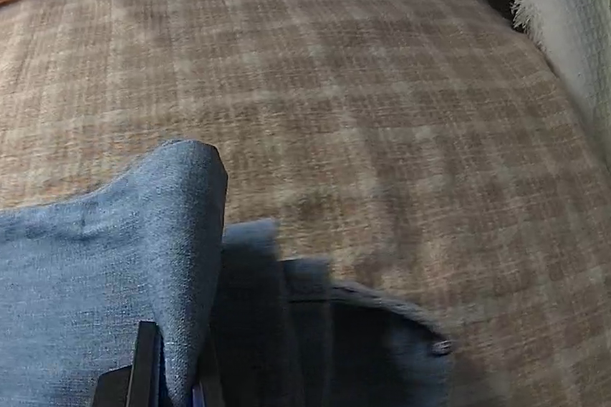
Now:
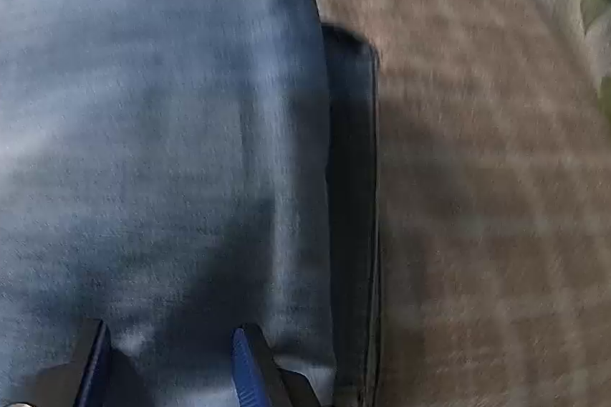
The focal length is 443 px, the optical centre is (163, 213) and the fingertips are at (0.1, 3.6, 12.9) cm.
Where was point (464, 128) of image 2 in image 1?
[518, 342]
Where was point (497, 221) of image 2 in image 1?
out of view
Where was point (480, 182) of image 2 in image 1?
[527, 404]
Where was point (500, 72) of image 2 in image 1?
[553, 247]
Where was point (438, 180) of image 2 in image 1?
out of view
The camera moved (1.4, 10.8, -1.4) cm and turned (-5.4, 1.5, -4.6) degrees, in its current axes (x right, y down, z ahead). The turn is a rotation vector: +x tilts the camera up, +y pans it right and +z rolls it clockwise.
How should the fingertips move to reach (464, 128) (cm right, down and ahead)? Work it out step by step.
Same point in image 1: (518, 342)
Lens distortion: too large to triangulate
Depth ≈ 18.6 cm
Right of the camera ≈ 15.5 cm
Down from the camera ≈ -4.4 cm
Offset = (right, down, depth) − fingertips = (15.5, -4.4, 18.6) − (0.1, 3.6, 12.9) = (15.4, -8.0, 5.7) cm
Between the fingers? no
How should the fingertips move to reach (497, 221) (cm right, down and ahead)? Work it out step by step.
Same point in image 1: out of view, so can't triangulate
Depth ≈ 16.1 cm
Right of the camera ≈ 15.4 cm
Down from the camera ≈ 0.3 cm
Offset = (right, down, depth) − fingertips = (15.4, 0.3, 16.1) − (0.1, 3.6, 12.9) = (15.3, -3.3, 3.2) cm
Between the fingers? no
